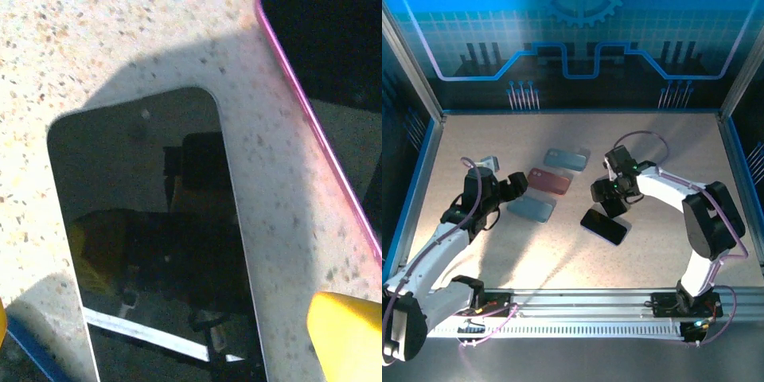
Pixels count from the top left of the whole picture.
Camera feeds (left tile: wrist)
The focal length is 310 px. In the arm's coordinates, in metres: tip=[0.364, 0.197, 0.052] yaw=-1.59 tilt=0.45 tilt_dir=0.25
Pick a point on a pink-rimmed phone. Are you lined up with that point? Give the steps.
Pink-rimmed phone: at (341, 55)
Spot straight below the gripper: (165, 276)
Offset right in the image ≈ 0.064 m
Offset up in the image ≈ 0.082 m
Image right, in the arm's axes = (cos(yaw), sin(yaw)) = (cos(-1.59), sin(-1.59)) = (-0.019, -1.000)
Image up, in the arm's axes = (-sin(yaw), cos(yaw)) = (1.000, -0.019)
Move = offset right × image right + offset up × image up = 0.064 × (-0.019, -1.000) + 0.082 × (1.000, -0.019) = (0.081, -0.066) m
Target = tip + move = (0.364, 0.197) + (0.081, -0.066) = (0.445, 0.131) m
Length of the move = √(0.081² + (-0.066)²) = 0.104 m
Lined up (within 0.02 m)? 0.104 ≥ 0.02, so no
